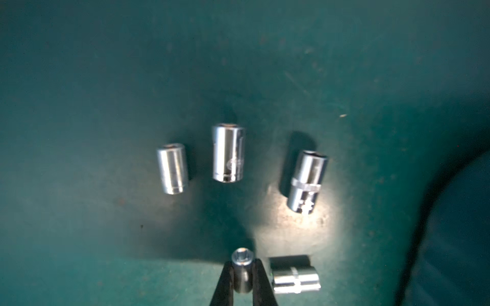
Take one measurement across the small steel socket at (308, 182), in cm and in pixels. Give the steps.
Physical span ≈ 1.2 cm
Edge pixels: (292, 178), (320, 186)
Apparent span = √((320 − 292)² + (186 − 178)²) = 29 px
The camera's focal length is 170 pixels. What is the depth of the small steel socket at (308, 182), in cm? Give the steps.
Distance = focal length × physical span ÷ apparent span = 170 × 1.2 ÷ 29 = 7.0 cm
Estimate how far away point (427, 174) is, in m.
0.085
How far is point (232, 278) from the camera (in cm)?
8.1
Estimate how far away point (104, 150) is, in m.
0.075
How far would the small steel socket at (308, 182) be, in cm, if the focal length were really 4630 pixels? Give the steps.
Distance = focal length × physical span ÷ apparent span = 4630 × 1.2 ÷ 29 = 191.6 cm
